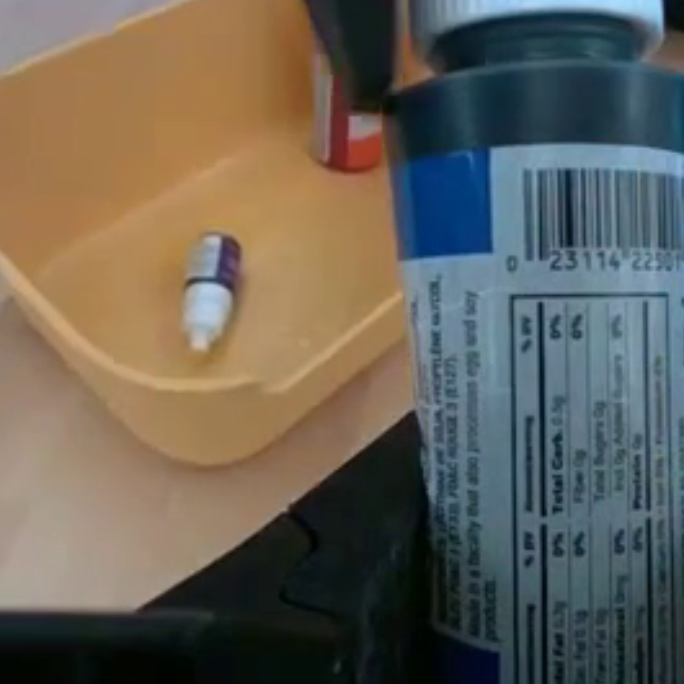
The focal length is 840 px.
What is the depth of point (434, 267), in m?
0.086
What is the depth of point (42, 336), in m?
0.301
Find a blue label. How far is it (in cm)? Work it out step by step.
Location: (440, 184)
Edge pixels: (439, 155), (447, 253)
Span in the image = √((447 - 439)² + (253 - 155)²) = 98 px
Actual span ≈ 1.0 cm
Depth = focal length · actual span / span in the image = 840 · 1.0 / 98 = 8.6 cm
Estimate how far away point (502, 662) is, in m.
0.081
